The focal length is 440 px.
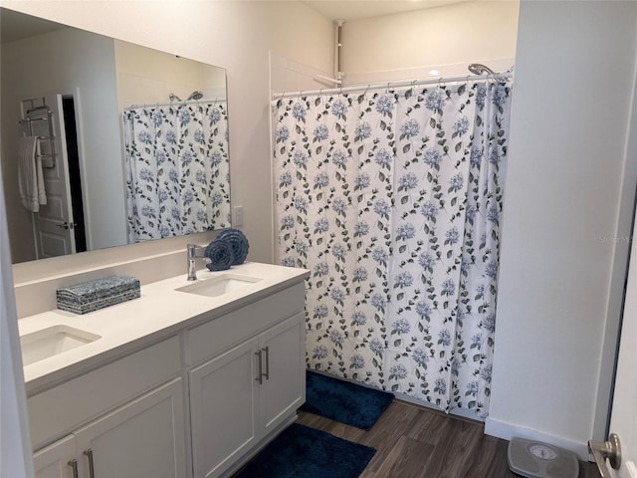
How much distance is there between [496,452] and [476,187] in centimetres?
134

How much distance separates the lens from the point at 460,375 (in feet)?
8.07

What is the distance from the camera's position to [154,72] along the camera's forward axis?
80.6 inches

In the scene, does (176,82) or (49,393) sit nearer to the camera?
(49,393)

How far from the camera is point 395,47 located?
3.41m

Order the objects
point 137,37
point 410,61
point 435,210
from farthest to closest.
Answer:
point 410,61 > point 435,210 > point 137,37

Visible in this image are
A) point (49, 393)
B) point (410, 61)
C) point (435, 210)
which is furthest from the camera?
point (410, 61)

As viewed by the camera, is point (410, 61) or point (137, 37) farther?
point (410, 61)

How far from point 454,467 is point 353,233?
4.40 ft

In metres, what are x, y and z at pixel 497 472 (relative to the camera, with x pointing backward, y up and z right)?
(-2.03, -1.09, 0.83)

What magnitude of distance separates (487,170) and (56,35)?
200cm

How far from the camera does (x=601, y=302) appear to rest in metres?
1.99

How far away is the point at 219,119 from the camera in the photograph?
2.42 m

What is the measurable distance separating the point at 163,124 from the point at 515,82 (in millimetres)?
1696

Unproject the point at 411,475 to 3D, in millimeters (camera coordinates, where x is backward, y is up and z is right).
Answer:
(-2006, -1089, 429)

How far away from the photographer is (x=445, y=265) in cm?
238

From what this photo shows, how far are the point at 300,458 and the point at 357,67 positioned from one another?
2.94 m

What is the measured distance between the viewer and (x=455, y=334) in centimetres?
241

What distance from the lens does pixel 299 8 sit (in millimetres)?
3033

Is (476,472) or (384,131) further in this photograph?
(384,131)

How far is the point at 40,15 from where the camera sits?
1597 mm

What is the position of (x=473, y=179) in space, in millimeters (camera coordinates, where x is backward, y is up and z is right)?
(-2273, 309, 808)

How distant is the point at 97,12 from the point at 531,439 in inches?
111
